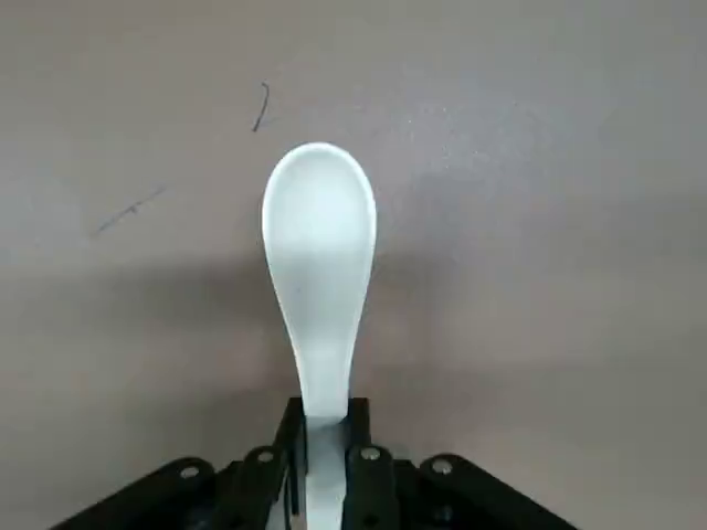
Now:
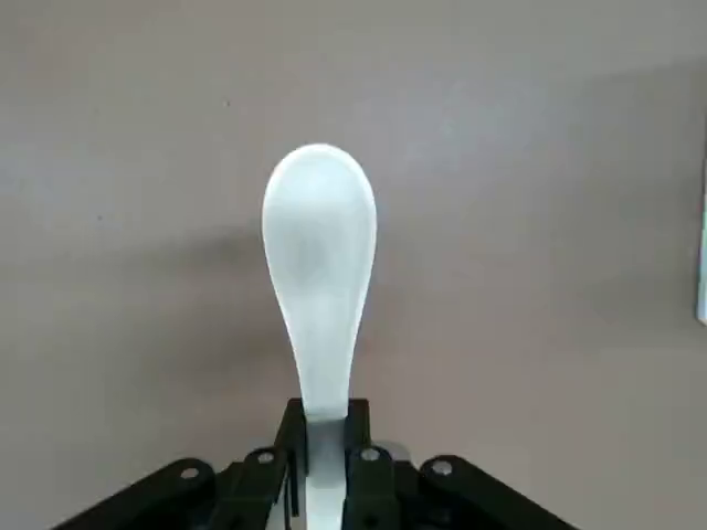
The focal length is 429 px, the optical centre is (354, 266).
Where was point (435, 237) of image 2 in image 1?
[515, 215]
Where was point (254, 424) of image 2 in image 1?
out of view
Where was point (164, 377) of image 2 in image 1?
out of view
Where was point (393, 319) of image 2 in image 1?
[430, 382]
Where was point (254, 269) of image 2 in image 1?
[150, 281]
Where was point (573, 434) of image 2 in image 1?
out of view
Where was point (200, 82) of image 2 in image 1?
out of view
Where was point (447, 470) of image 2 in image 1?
on the gripper
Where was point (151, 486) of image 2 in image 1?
on the gripper
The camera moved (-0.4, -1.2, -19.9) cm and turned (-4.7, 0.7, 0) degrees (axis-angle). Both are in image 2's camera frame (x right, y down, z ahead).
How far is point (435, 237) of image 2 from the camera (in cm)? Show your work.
In image 1: (515, 215)
Lens distortion: small
Corrected for the turn = (515, 215) rotated by (4.7, -0.7, 0) degrees = (511, 179)
Disparity in x = 511 - 435 = 76 px
Pixels from centre = 511 - 354 = 157 px
Depth = (focal length * move right - pixels from centre * move ahead) / disparity = (429 * (-0.4) - 157 * (-19.9)) / 76 = (-171.6 - (-3124.3)) / 76 = 2952.7 / 76 = 38.9 cm
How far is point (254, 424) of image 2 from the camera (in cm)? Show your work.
In image 1: out of view, so can't triangulate
Depth ~ 42.1 cm
